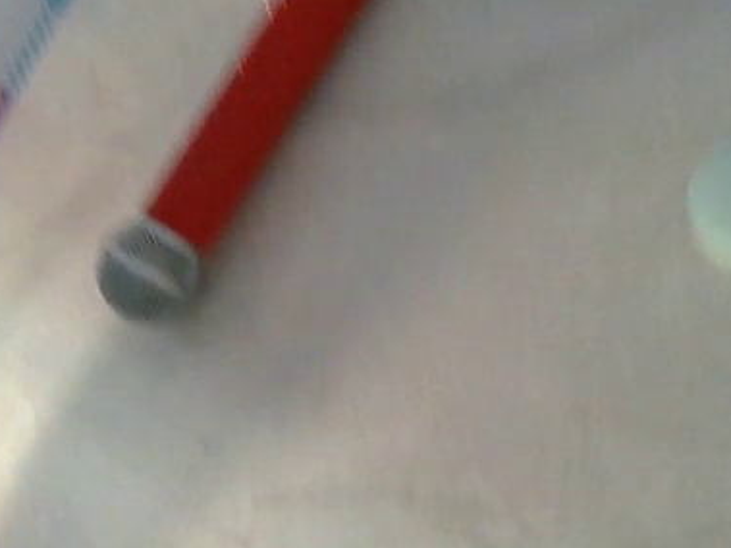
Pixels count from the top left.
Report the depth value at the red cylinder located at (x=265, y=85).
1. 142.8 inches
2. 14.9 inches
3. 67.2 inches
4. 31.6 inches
2
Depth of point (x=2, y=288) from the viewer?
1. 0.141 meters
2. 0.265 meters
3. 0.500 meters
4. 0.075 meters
3
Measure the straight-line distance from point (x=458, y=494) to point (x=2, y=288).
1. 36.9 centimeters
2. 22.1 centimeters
1
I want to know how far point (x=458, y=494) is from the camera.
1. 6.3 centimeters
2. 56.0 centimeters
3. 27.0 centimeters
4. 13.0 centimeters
3
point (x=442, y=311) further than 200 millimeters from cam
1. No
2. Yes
2
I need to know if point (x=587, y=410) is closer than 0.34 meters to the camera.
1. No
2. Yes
2
